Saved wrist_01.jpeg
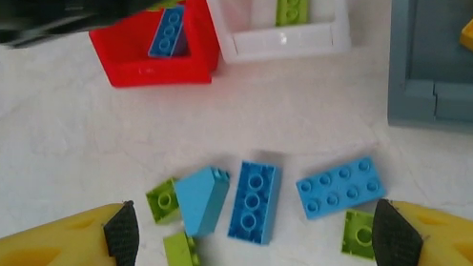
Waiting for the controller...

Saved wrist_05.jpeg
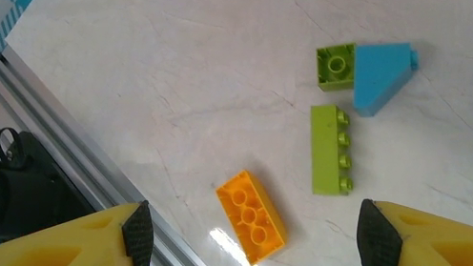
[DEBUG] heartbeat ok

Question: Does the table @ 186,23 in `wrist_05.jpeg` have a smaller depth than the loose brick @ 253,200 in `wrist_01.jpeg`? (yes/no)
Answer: no

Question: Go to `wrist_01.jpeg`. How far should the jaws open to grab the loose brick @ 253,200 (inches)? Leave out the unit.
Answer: 1.4

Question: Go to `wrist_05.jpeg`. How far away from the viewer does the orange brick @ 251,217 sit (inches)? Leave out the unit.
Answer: 11.4

